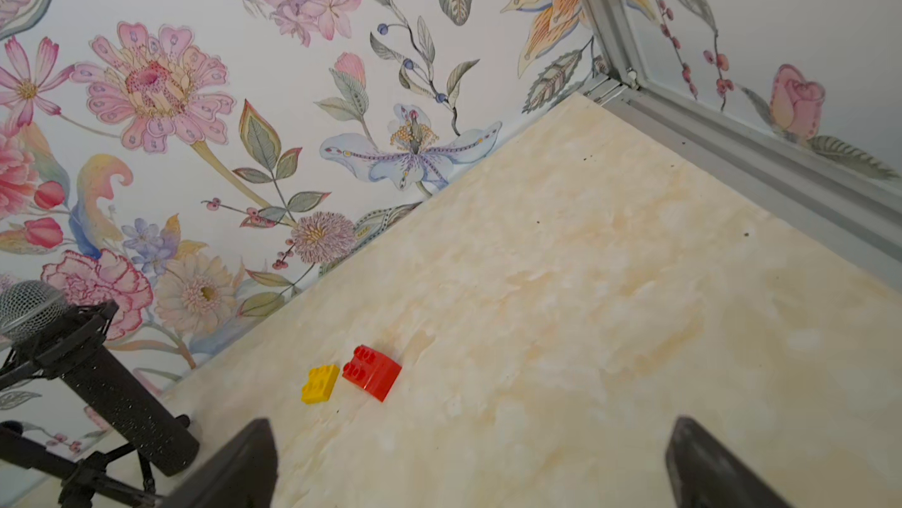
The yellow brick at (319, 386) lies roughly 379 mm from the fingertips.
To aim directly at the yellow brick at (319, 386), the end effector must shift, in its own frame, down.
